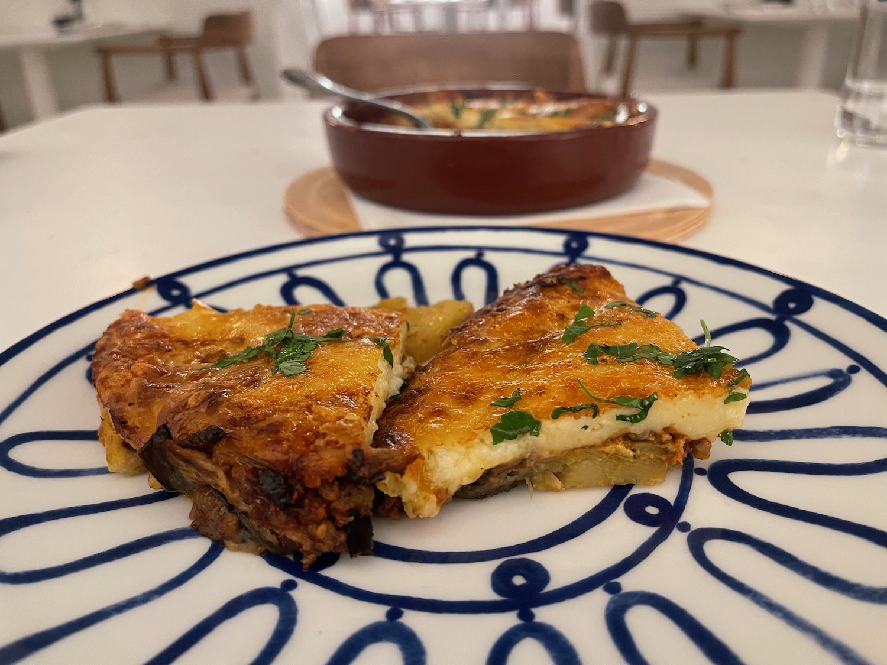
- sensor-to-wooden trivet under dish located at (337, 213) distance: 547 mm
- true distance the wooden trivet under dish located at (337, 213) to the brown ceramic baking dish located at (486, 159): 95 mm
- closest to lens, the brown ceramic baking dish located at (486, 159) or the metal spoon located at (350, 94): the brown ceramic baking dish
